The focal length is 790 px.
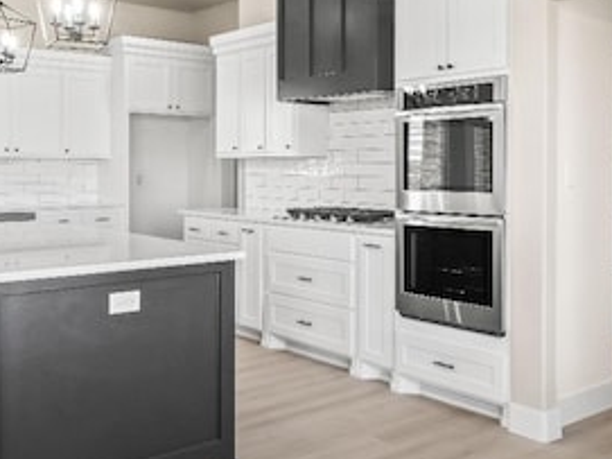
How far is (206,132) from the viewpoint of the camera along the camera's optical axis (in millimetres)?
8308

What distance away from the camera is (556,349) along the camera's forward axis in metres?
3.82

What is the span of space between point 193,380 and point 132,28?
5736 mm

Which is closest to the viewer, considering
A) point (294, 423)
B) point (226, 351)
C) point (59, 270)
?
point (59, 270)

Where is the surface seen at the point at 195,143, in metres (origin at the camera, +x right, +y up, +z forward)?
(-1.15, 0.91, 8.33)

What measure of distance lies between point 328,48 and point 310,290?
1.57 m

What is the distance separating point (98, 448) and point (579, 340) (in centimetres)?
237

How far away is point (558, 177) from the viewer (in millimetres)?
3739

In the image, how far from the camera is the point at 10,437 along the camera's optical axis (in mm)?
2845

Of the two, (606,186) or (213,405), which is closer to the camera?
(213,405)

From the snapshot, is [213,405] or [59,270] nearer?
[59,270]

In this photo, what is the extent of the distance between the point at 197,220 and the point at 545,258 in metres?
3.31

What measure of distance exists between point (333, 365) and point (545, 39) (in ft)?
8.18

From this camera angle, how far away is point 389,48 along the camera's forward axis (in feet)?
15.5

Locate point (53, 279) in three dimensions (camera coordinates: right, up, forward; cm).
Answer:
(-89, -17, 287)

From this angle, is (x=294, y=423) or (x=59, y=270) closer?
(x=59, y=270)

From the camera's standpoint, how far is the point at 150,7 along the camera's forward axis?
27.2ft

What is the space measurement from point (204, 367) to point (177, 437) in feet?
0.95

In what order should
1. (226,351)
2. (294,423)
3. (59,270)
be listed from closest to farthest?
1. (59,270)
2. (226,351)
3. (294,423)

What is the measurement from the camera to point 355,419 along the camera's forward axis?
4051 millimetres

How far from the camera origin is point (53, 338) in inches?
115

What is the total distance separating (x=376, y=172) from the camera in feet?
18.5

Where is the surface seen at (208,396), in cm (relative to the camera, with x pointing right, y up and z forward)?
(-39, -68, 334)
